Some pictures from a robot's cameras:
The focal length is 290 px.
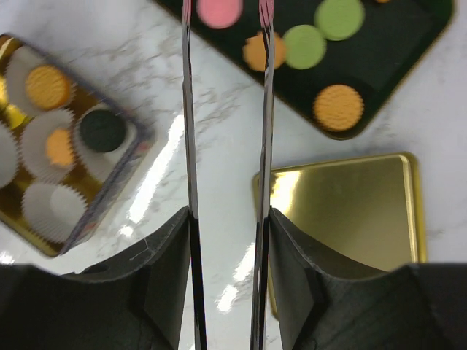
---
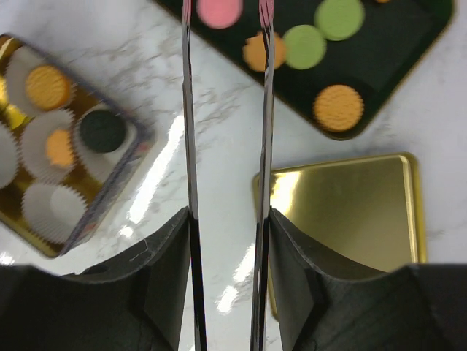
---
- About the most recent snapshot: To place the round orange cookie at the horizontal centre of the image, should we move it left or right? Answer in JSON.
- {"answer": "right"}
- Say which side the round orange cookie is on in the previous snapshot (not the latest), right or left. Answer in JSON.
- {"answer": "left"}
